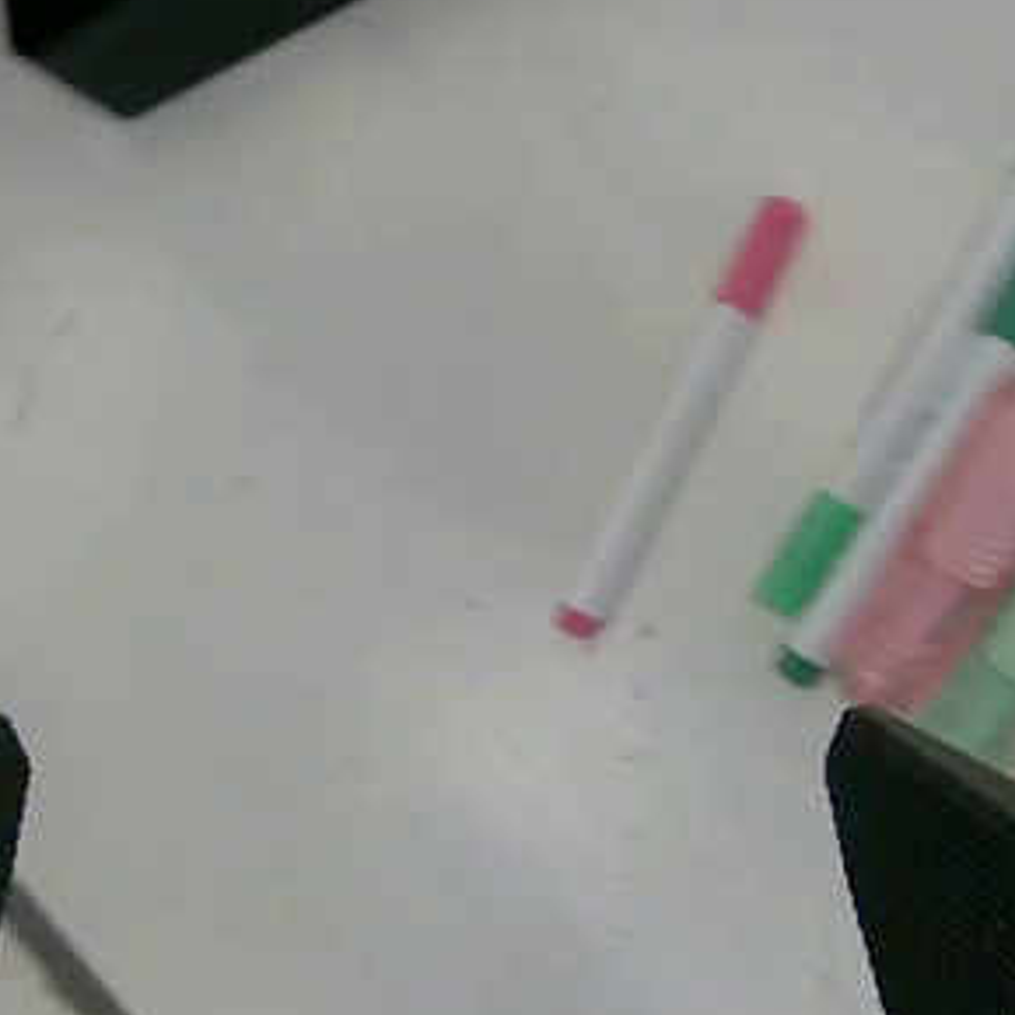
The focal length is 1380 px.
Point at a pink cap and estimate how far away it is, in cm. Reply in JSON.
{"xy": [778, 225], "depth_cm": 34.5}
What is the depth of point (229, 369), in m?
0.425
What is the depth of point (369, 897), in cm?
37.8
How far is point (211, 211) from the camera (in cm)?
43.6
